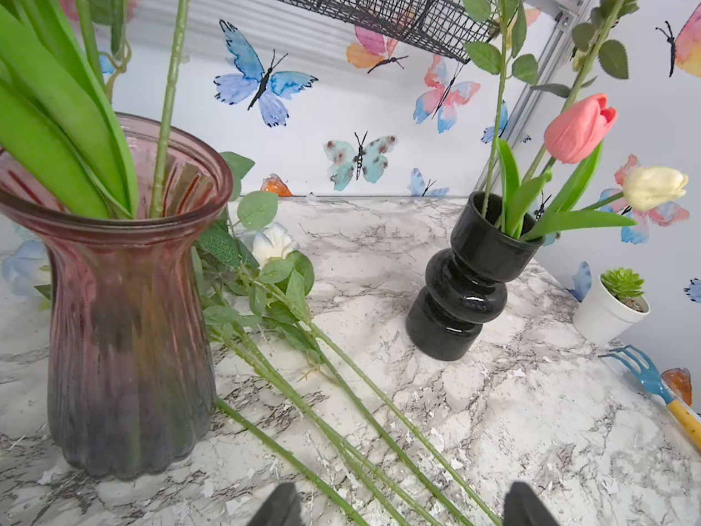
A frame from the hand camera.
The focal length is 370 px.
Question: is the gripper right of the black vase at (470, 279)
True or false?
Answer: false

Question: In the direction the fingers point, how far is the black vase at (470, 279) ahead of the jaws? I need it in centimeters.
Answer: Something like 31.2 centimeters.

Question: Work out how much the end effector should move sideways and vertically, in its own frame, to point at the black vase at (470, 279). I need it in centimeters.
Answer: Move the gripper 8.3 centimeters right and 9.6 centimeters down.

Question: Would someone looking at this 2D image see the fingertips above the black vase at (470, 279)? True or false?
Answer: False.

